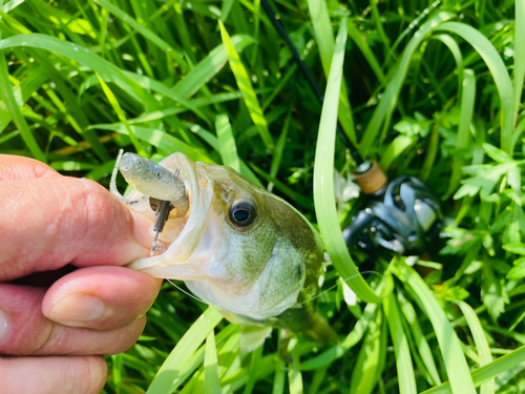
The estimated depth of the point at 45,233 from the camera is 29 centimeters.
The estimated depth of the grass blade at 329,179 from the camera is 36 centimeters.
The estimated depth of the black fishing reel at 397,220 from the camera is 47 centimeters.
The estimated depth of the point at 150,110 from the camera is 48 centimeters.
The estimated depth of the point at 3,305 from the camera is 31 centimeters.
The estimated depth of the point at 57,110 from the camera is 54 centimeters.
